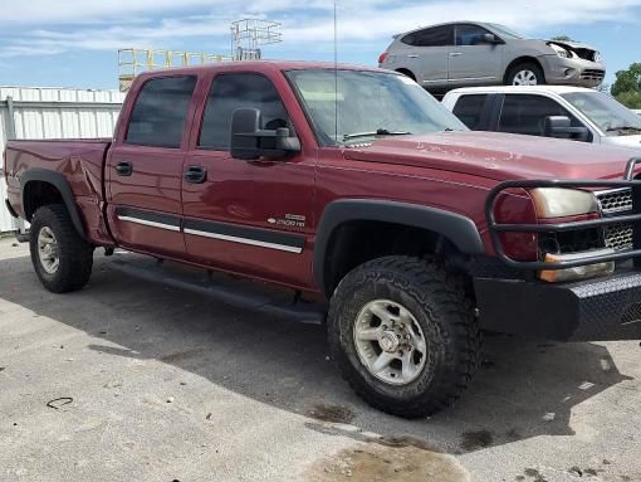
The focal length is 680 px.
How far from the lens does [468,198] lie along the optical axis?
11.0 ft

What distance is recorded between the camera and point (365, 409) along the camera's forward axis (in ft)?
12.8

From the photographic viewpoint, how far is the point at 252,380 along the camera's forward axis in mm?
4347

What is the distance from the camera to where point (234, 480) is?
3151 millimetres

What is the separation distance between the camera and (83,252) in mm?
6350

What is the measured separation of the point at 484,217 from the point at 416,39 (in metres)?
9.51

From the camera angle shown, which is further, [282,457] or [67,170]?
[67,170]

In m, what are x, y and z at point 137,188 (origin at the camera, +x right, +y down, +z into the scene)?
(-1.42, -0.41, 5.32)

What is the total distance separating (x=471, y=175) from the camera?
11.1 feet

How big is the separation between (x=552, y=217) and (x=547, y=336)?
567 mm

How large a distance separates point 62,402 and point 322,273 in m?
1.71

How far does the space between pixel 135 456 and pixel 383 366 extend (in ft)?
4.52

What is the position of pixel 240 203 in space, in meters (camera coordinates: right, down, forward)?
(-0.52, -0.25, 4.48)

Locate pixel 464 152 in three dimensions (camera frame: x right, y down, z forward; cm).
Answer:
(79, -48, 373)

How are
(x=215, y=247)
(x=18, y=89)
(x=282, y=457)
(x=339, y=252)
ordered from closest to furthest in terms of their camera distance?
(x=282, y=457), (x=339, y=252), (x=215, y=247), (x=18, y=89)

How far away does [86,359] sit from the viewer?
4779 millimetres

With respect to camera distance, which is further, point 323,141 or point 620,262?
point 323,141

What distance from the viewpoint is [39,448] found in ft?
11.4

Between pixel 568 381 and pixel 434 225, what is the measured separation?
1.59 metres

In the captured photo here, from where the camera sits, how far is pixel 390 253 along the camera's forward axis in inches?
165

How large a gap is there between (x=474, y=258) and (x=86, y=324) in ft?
11.6

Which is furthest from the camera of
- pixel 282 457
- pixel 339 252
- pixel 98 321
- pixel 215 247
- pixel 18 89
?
pixel 18 89
